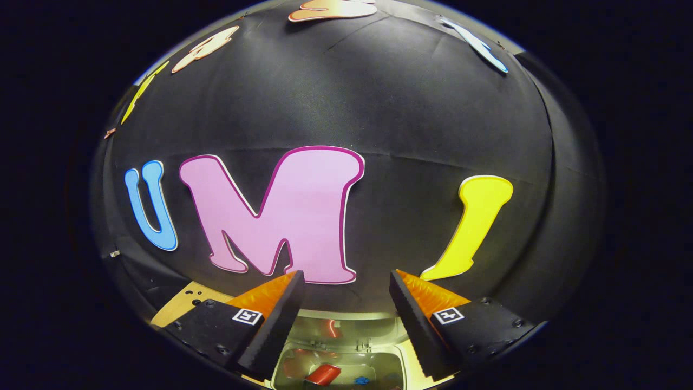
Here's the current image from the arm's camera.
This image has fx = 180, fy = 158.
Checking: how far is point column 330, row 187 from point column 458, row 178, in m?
0.206 m

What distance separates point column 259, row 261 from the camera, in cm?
29.8 cm

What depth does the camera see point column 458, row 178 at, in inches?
9.4 in

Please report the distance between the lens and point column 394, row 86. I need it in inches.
7.4 in

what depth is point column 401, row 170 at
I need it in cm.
23.6 cm

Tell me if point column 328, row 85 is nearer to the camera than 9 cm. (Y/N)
N

